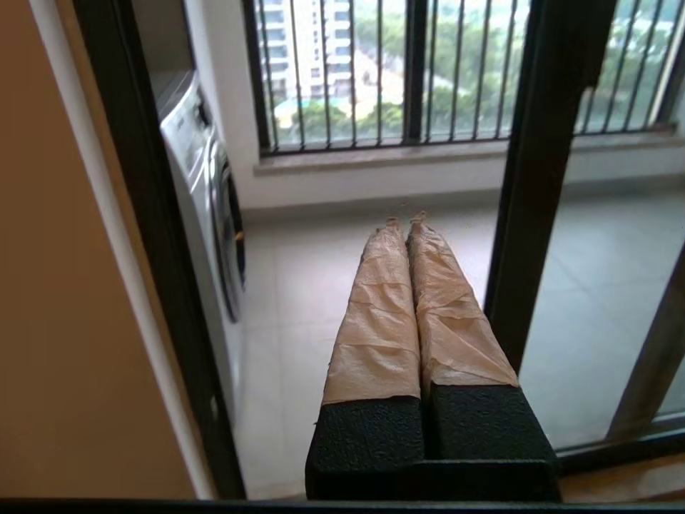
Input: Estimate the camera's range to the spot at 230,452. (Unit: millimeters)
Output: About 840mm from the camera.
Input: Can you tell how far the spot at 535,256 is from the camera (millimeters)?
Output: Approximately 730mm.
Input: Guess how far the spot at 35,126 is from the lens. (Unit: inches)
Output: It's about 16.6in away.
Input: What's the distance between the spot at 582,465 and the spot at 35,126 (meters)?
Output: Looks like 1.294m.
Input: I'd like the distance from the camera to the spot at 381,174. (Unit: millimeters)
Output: Its depth is about 2373mm.
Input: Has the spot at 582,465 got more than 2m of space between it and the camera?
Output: no
